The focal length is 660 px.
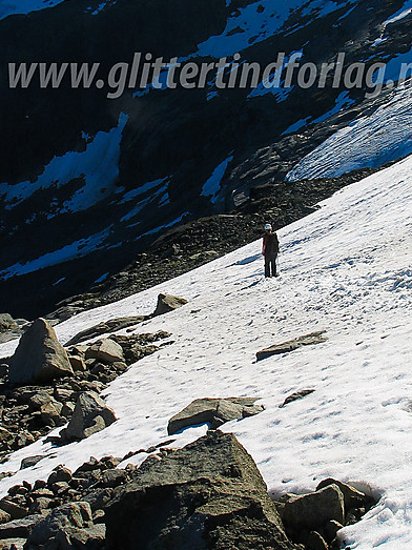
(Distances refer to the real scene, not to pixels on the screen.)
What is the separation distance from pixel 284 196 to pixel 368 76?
26.7m

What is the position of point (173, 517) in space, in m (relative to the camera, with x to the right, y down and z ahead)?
(-0.22, 1.68, 4.71)

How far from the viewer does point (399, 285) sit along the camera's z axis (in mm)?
11771

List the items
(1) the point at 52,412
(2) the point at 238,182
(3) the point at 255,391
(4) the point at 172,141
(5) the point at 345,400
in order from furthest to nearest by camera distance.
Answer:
(4) the point at 172,141
(2) the point at 238,182
(1) the point at 52,412
(3) the point at 255,391
(5) the point at 345,400

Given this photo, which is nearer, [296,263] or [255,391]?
[255,391]

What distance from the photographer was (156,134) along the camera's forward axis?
7295cm

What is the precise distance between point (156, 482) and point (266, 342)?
297 inches

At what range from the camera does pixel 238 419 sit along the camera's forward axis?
8096 millimetres

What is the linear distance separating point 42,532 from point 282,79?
65041 millimetres

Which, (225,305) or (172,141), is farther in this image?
(172,141)

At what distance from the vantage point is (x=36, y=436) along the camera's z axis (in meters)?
10.8

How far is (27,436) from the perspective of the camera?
421 inches

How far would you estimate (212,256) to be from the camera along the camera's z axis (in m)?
30.5

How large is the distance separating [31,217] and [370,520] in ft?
256

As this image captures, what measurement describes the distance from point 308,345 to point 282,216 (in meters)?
22.5

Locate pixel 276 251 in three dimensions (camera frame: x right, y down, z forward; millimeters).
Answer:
(1993, -654, 18489)

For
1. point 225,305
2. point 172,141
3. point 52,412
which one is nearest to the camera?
point 52,412

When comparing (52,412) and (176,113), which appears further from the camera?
(176,113)

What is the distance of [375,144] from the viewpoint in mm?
42383

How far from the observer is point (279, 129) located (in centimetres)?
5933

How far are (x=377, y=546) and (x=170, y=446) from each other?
12.4 feet

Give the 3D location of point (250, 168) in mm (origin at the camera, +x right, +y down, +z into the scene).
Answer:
(3506, -8333, 51470)

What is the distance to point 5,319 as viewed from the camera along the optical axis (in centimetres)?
3484
